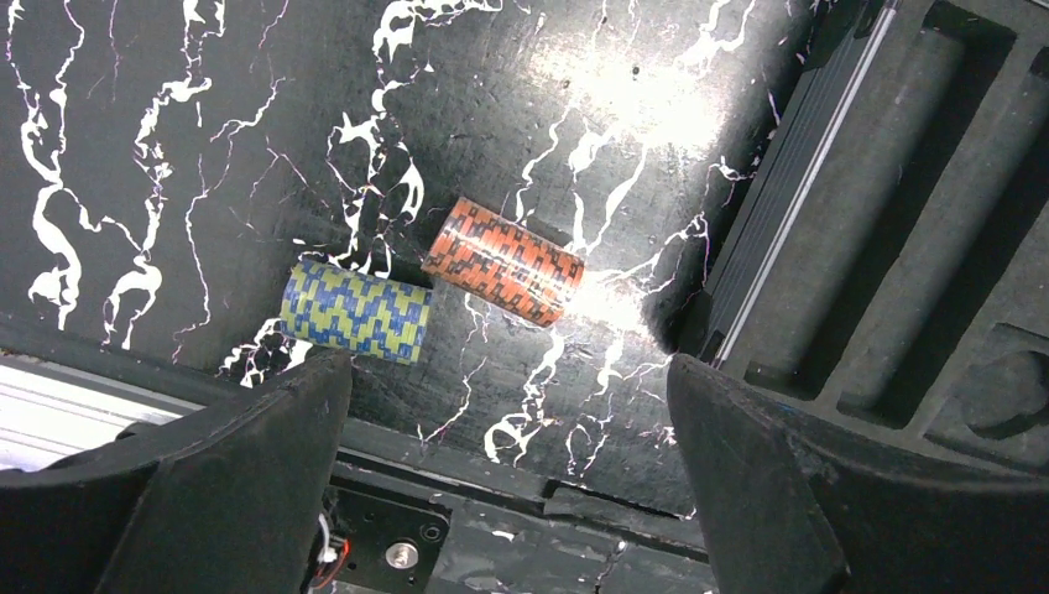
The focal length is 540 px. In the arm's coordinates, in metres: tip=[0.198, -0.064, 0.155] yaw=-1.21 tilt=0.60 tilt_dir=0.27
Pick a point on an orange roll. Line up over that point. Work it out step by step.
Orange roll: pixel (502, 261)
Going straight down, the gripper lands at: (495, 280)
Gap right in the picture: about 0.003 m
Gap up in the picture: about 0.008 m
Picture right, in the arm's axes = (cos(yaw), sin(yaw)) = (cos(-1.21), sin(-1.21)) = (0.353, -0.936)
Picture up, in the arm's axes = (-sin(yaw), cos(yaw)) = (0.936, 0.353)
Move = gap right * picture right + gap up * picture up = 0.003 * (0.353, -0.936) + 0.008 * (0.936, 0.353) = (0.009, 0.000) m
Target = tip + move = (0.198, -0.064) + (0.009, 0.000) = (0.207, -0.064) m
Length of the move = sqrt(0.009^2 + 0.000^2) = 0.009 m
Already lined up (within 0.02 m)? 0.009 < 0.02, so yes
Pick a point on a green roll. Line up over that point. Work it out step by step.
Green roll: pixel (355, 311)
Going straight down, the gripper lands at: (495, 280)
Gap right in the picture: about -0.065 m
Gap up in the picture: about -0.015 m
Picture right, in the arm's axes = (cos(yaw), sin(yaw)) = (cos(-1.21), sin(-1.21)) = (0.353, -0.936)
Picture up, in the arm's axes = (-sin(yaw), cos(yaw)) = (0.936, 0.353)
Move = gap right * picture right + gap up * picture up = -0.065 * (0.353, -0.936) + (-0.015) * (0.936, 0.353) = (-0.037, 0.056) m
Target = tip + move = (0.198, -0.064) + (-0.037, 0.056) = (0.161, -0.008) m
Length of the move = sqrt((-0.037)^2 + 0.056^2) = 0.067 m
Already lined up (within 0.02 m)? 0.067 >= 0.02, so no
